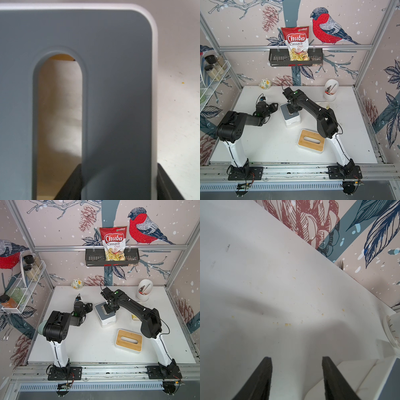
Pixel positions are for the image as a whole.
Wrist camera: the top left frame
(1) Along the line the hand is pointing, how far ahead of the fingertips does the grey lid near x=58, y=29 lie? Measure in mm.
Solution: Approximately 25 millimeters.
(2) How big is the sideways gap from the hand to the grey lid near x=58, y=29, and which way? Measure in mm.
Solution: 36 millimeters left.
